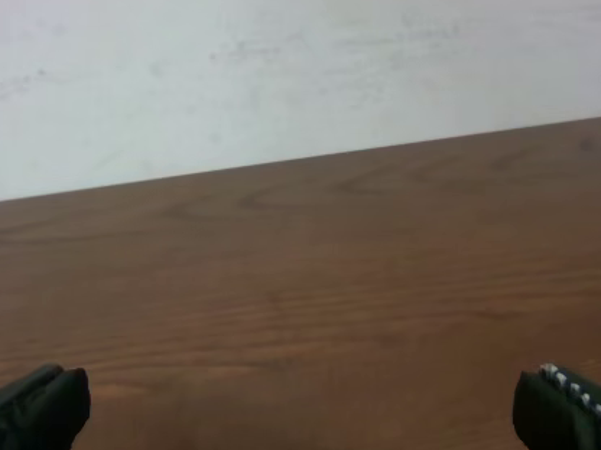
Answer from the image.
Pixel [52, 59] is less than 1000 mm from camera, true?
Yes.
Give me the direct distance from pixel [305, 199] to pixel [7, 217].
The distance is about 346 mm.
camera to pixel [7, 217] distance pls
It's 544 mm away.
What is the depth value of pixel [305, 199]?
The camera is 532 mm from pixel [305, 199].
